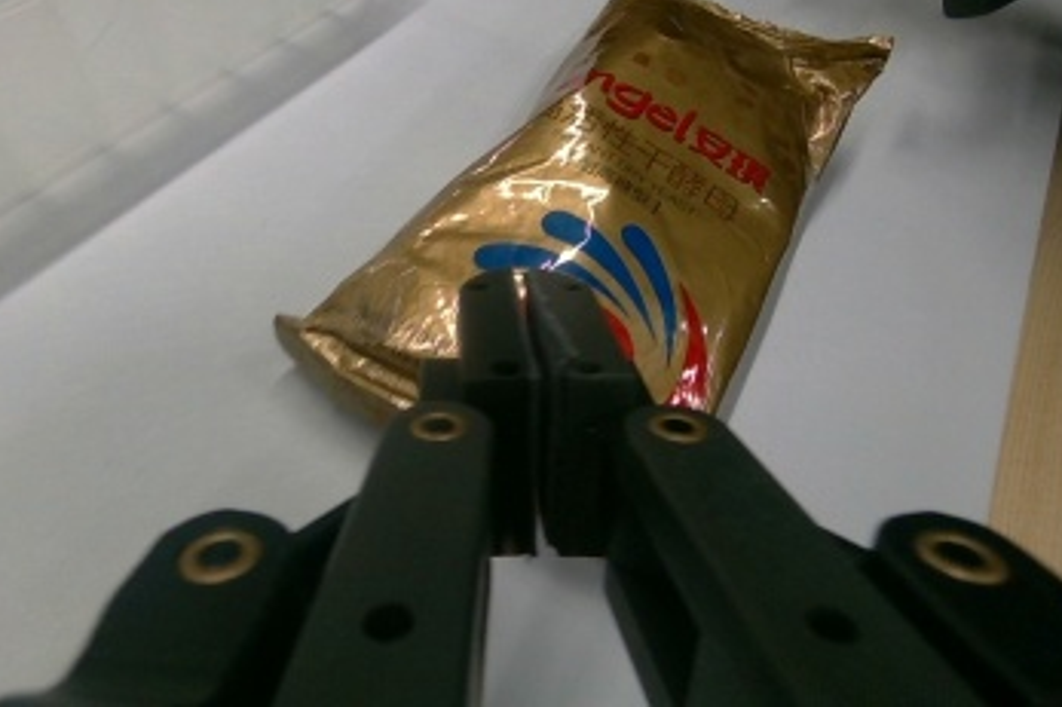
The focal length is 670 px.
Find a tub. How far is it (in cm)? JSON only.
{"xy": [56, 65], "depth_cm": 16.3}
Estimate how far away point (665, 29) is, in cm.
18.5
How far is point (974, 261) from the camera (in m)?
0.202
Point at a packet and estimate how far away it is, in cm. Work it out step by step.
Pixel: (638, 169)
Edge pixels: (522, 126), (745, 353)
Apparent span = sqrt((745 - 522)**2 + (353 - 126)**2) = 318 px
Actual span ~ 7.7 cm
Depth = focal length * actual span / apparent span = 670 * 7.7 / 318 = 16.2 cm
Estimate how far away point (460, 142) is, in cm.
21.2
